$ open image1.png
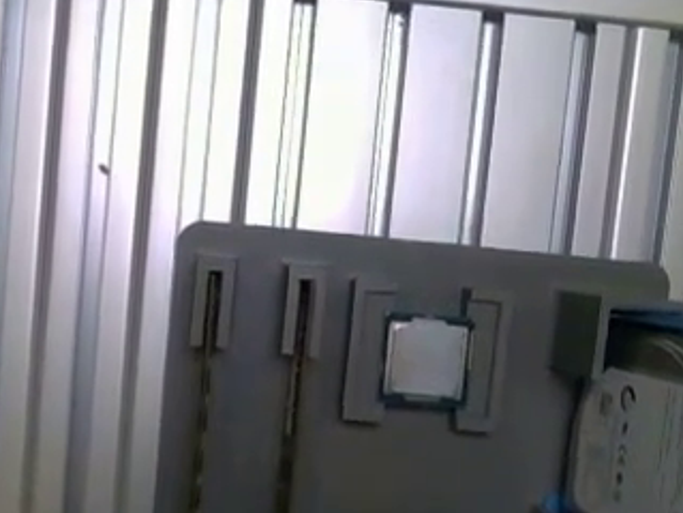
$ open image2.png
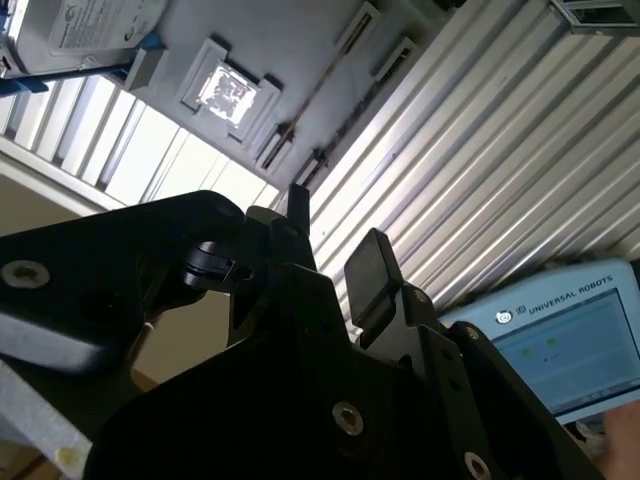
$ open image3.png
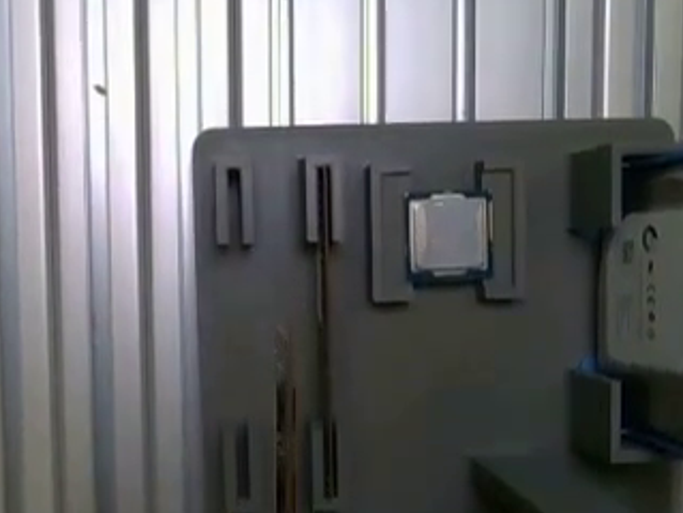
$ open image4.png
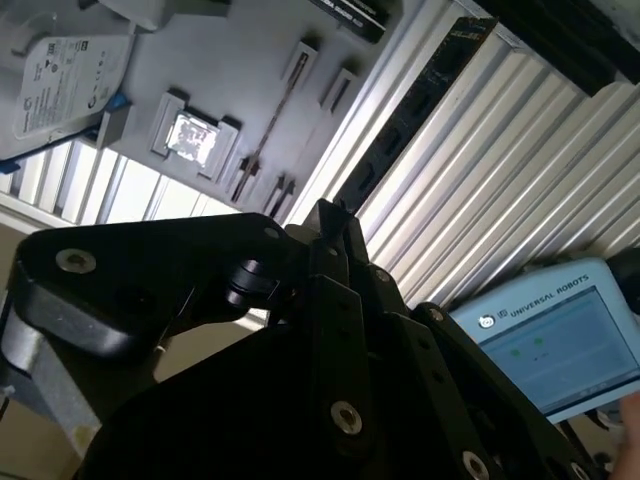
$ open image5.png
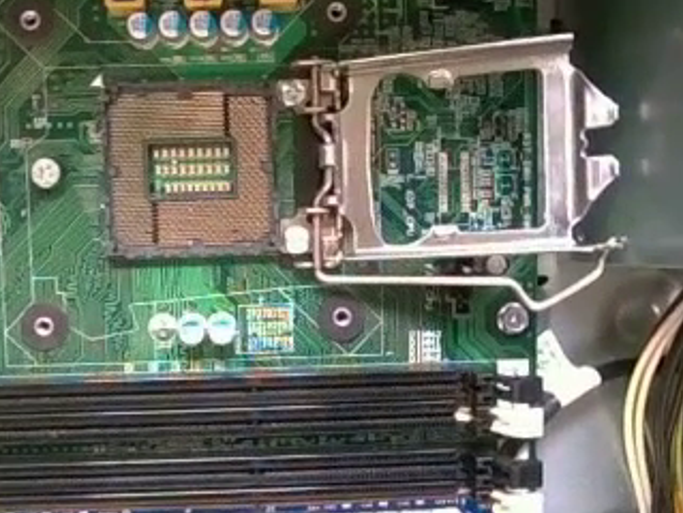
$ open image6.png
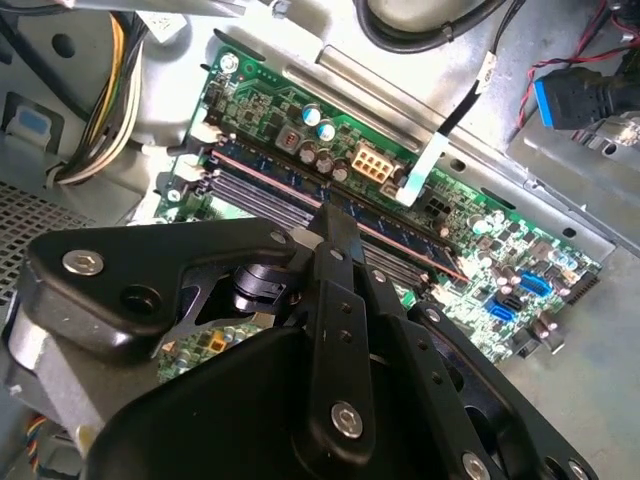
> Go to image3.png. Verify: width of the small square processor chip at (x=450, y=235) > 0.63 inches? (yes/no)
Yes.
